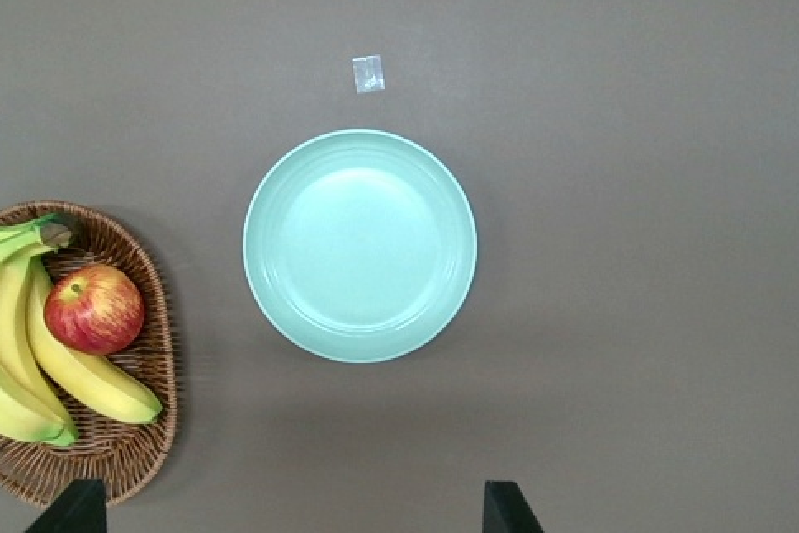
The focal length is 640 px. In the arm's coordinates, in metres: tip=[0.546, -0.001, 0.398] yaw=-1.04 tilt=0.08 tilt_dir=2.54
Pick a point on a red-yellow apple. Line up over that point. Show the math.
Red-yellow apple: at (94, 307)
Spot straight below the gripper: (359, 268)
Offset right in the image ~ -0.209 m
Offset up in the image ~ -0.021 m
Image right, in the arm's axes = (cos(yaw), sin(yaw)) = (cos(-1.04), sin(-1.04)) = (0.506, -0.862)
Image up, in the arm's axes = (-sin(yaw), cos(yaw)) = (0.862, 0.506)
Move = offset right * image right + offset up * image up = -0.209 * (0.506, -0.862) + (-0.021) * (0.862, 0.506) = (-0.124, 0.170) m
Target = tip + move = (0.546, -0.001) + (-0.124, 0.170) = (0.422, 0.169) m
Length of the move = sqrt((-0.124)**2 + 0.170**2) = 0.210 m
Lined up already (within 0.02 m)? 0.210 >= 0.02, so no
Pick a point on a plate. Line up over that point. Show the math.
Plate: at (359, 225)
Spot straight below the gripper: (359, 268)
Offset right in the image ~ 0.000 m
Offset up in the image ~ 0.038 m
Image right, in the arm's axes = (cos(yaw), sin(yaw)) = (cos(-1.04), sin(-1.04)) = (0.506, -0.862)
Image up, in the arm's axes = (-sin(yaw), cos(yaw)) = (0.862, 0.506)
Move = offset right * image right + offset up * image up = 0.000 * (0.506, -0.862) + 0.038 * (0.862, 0.506) = (0.033, 0.019) m
Target = tip + move = (0.546, -0.001) + (0.033, 0.019) = (0.579, 0.018) m
Length of the move = sqrt(0.033**2 + 0.019**2) = 0.038 m
Lined up already (within 0.02 m)? 0.038 >= 0.02, so no
